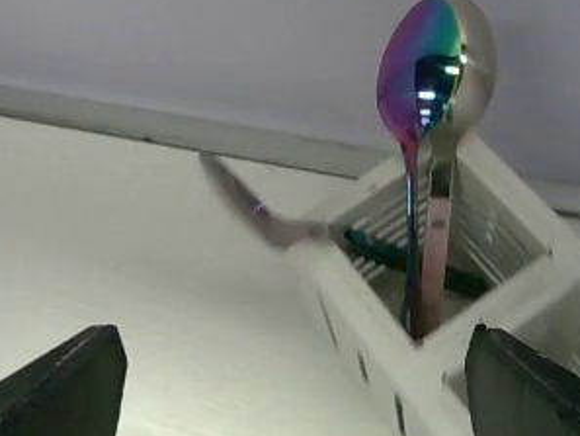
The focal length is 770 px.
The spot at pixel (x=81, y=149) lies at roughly 57.7 centimeters from the camera.
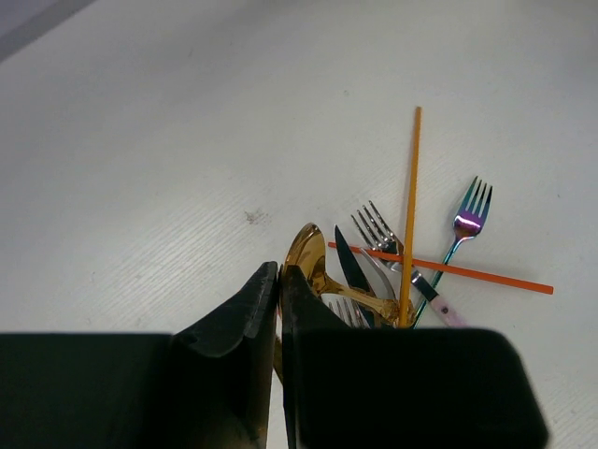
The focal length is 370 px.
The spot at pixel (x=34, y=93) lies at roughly 33.1 centimeters from the camera.
